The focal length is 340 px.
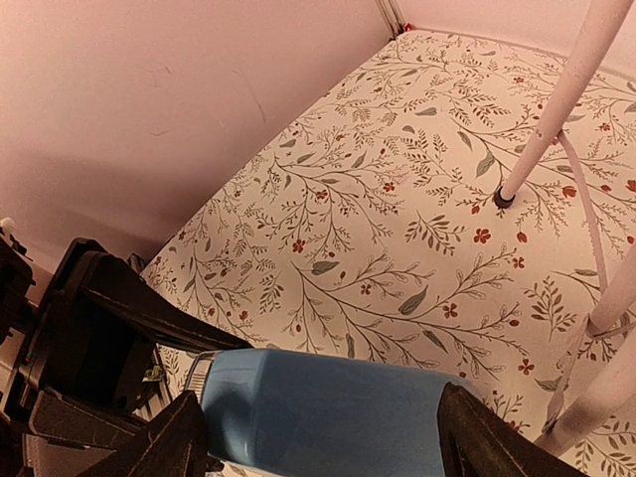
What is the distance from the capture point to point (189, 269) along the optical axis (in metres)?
0.478

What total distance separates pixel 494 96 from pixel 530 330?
11.92 inches

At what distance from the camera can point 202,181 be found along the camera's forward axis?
61.5cm

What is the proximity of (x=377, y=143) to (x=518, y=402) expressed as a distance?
34.3 centimetres

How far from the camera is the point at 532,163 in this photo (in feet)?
0.614

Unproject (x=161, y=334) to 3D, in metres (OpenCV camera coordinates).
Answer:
(-0.067, 0.042, 0.130)

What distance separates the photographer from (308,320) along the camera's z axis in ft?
1.109

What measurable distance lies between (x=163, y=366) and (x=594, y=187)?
549 mm

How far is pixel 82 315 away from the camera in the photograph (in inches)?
4.77

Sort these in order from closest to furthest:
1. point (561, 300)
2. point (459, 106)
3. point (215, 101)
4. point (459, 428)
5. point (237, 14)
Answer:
point (459, 428)
point (561, 300)
point (459, 106)
point (237, 14)
point (215, 101)

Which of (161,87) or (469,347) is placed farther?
(161,87)

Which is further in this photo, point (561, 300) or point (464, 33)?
point (464, 33)

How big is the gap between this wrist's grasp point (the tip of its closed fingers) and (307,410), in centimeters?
0.6

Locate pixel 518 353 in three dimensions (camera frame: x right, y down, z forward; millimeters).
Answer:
(158, 93, 227)

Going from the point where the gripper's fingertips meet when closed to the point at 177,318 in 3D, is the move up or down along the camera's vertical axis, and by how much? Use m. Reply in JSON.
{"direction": "up", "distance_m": 0.020}

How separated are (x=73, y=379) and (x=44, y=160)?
49.9 centimetres

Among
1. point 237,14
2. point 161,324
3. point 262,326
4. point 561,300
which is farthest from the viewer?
point 237,14

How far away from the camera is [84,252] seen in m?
0.137

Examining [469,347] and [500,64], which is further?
[500,64]

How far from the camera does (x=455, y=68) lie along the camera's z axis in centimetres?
44.3

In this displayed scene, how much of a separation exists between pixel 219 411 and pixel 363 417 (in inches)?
1.73

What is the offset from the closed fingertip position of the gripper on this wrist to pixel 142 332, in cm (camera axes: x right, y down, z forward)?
(-8.7, -0.6, 5.1)

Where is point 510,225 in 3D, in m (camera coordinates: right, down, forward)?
(0.180, -0.011, 0.286)

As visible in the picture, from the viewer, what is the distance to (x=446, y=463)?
0.265 feet

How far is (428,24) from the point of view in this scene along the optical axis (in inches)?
22.40

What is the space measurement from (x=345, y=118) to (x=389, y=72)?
12.5 cm

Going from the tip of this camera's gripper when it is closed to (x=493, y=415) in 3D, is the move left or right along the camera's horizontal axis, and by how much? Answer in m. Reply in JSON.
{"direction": "right", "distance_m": 0.043}
